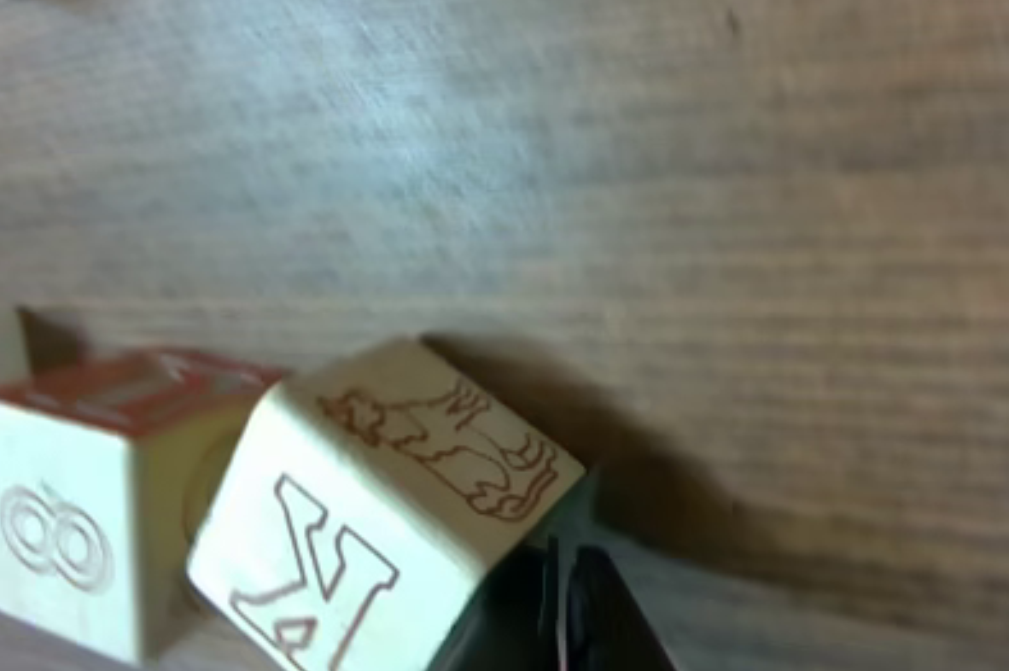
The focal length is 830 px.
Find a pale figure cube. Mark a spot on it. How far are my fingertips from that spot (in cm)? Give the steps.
Where the fingertips would meet: at (558, 585), depth ≈ 9.5 cm
Pale figure cube: at (395, 482), depth ≈ 8.3 cm
Ahead = object depth - fingertip depth = 8.3 - 9.5 = -1.2 cm
Right of the fingertips ≈ -1.6 cm
Down from the fingertips ≈ -1.4 cm
Total distance = √(ahead² + right² + down²) = √((-1.2)² + (-1.6)² + (-1.4)²) = 2.4 cm
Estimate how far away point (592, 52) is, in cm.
9.7
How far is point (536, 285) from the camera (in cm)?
10.4
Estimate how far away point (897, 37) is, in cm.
8.4
